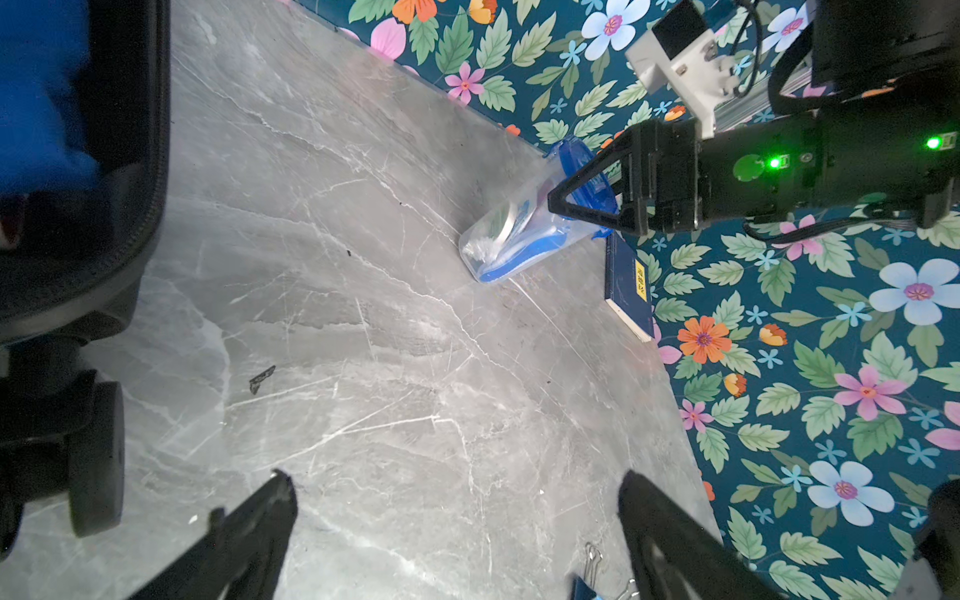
Distance, please: fingertips to the blue cloth at (x=61, y=57).
23.0 cm
